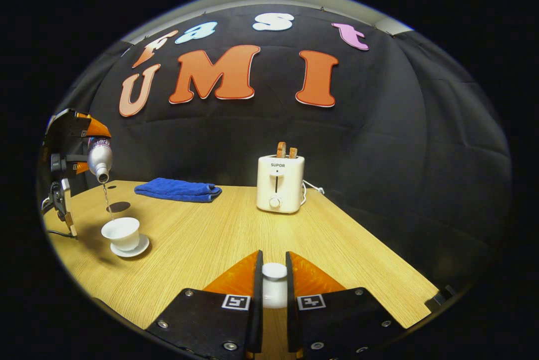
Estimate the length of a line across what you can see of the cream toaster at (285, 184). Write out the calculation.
Physical span ≈ 12.5 cm
Endpoints: (257, 184), (302, 184)
Span in pixels = 302 - 257 = 45 px
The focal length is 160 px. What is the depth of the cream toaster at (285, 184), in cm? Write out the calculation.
Distance = focal length · physical span / span in pixels = 160 · 12.5 / 45 = 44.4 cm
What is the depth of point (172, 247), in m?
0.23
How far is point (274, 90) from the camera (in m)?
0.52
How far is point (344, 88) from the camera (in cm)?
50.0
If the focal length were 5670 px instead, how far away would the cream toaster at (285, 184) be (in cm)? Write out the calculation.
Distance = focal length · physical span / span in pixels = 5670 · 12.5 / 45 = 1575.0 cm
